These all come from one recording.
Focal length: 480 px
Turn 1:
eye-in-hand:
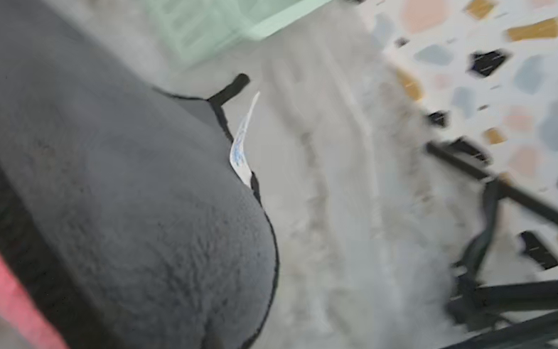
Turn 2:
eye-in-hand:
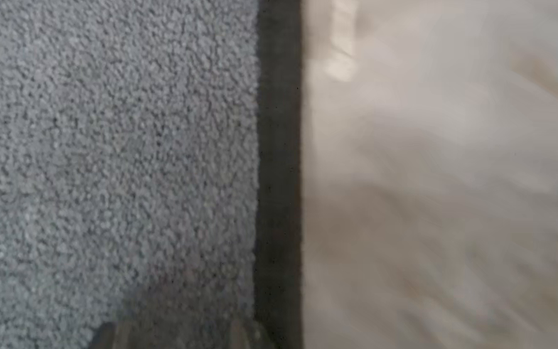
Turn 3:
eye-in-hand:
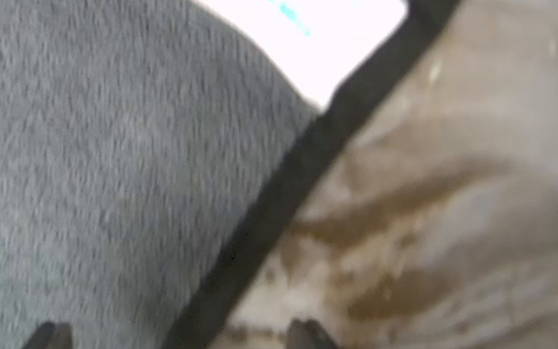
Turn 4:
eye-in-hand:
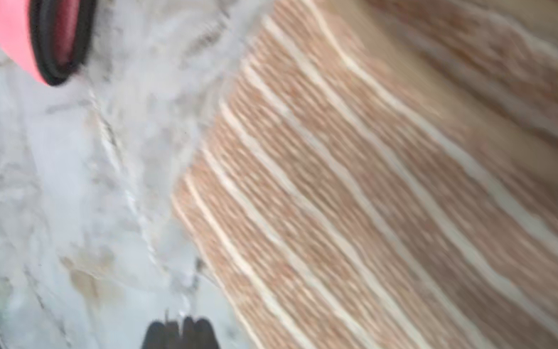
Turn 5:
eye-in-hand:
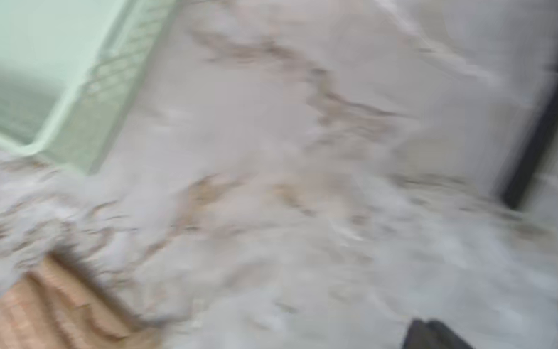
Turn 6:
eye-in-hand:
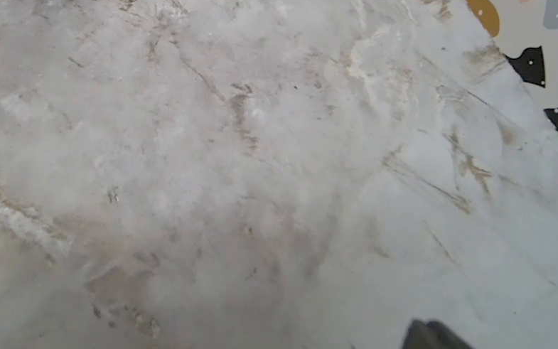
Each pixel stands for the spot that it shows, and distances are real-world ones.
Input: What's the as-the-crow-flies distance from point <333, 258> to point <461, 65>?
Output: roughly 13.9 centimeters
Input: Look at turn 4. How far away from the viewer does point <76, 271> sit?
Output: roughly 25.4 centimeters
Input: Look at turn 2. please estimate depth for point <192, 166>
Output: roughly 10.0 centimeters
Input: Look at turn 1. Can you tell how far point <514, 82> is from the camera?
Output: roughly 60.3 centimeters
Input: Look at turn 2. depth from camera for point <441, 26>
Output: roughly 9.9 centimeters
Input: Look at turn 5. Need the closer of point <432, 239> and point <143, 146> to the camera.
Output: point <432, 239>
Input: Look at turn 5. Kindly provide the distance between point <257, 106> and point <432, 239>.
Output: roughly 14.4 centimeters
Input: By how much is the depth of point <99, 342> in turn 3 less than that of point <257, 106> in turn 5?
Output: 25.3 centimeters
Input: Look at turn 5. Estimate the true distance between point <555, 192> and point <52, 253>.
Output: roughly 34.0 centimeters
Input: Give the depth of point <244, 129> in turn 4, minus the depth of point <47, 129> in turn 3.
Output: 2.2 centimeters
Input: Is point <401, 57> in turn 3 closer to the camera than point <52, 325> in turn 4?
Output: yes
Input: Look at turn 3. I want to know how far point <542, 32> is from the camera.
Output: roughly 10.0 centimeters
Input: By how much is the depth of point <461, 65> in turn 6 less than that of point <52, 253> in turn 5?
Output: 9.1 centimeters
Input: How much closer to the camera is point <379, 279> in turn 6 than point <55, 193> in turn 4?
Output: 6.8 centimeters
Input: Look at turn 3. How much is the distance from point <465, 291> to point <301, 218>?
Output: roughly 3.3 centimeters
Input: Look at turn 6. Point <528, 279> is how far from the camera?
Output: roughly 22.0 centimeters
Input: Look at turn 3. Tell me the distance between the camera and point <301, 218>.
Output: roughly 11.2 centimeters
